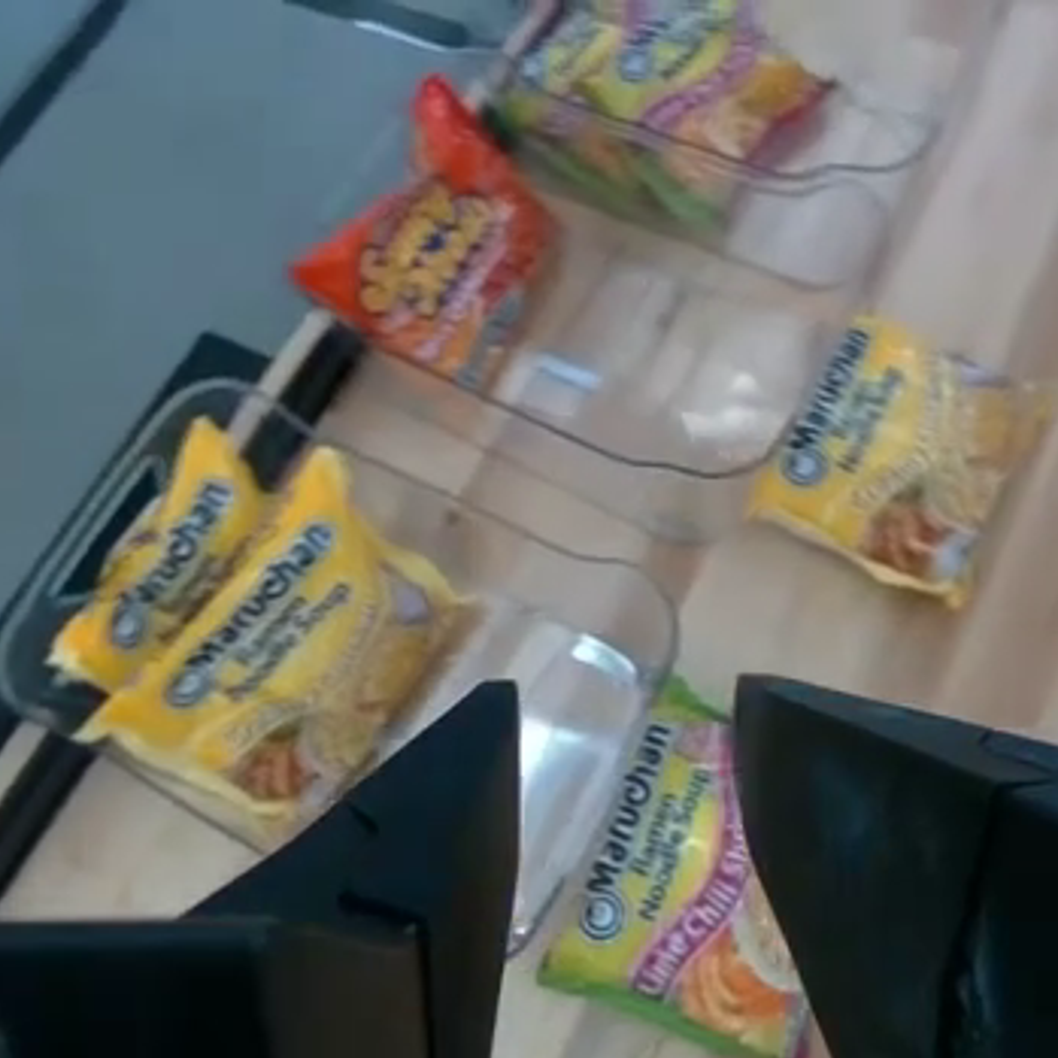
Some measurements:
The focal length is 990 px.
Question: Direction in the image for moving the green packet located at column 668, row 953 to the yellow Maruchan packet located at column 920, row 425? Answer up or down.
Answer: up

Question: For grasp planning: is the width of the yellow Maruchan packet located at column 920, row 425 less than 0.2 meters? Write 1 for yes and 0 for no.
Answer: 1

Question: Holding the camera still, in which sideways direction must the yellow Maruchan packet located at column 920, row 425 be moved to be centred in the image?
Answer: left

